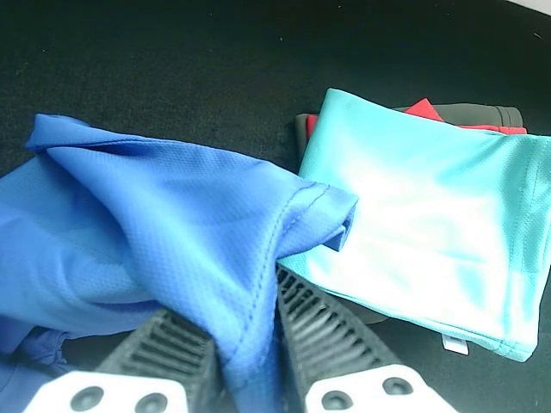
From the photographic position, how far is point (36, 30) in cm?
28.5

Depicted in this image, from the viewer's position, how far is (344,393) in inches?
2.91

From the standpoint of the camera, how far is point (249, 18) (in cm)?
31.9

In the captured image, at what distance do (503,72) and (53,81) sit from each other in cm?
37.7

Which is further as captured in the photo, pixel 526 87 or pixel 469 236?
pixel 526 87

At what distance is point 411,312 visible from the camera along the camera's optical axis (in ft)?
0.731

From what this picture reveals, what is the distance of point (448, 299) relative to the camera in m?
0.229

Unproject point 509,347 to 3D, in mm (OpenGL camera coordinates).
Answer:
(137, -84, -226)

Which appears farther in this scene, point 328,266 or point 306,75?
point 306,75

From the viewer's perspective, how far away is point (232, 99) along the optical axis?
0.304 metres

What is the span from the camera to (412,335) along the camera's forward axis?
29.7 centimetres

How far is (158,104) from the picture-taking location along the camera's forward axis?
0.959 feet

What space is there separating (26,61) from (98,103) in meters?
0.058

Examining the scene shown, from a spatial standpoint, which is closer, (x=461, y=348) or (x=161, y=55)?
(x=461, y=348)

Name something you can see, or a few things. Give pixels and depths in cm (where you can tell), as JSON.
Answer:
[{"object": "folded teal shirt", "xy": [430, 215], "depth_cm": 24.9}, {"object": "blue shirt", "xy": [164, 215]}]

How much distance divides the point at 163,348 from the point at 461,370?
28.7 cm

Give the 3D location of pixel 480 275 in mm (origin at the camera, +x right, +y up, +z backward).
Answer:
(127, -45, -238)

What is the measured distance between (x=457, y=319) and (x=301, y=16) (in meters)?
0.258
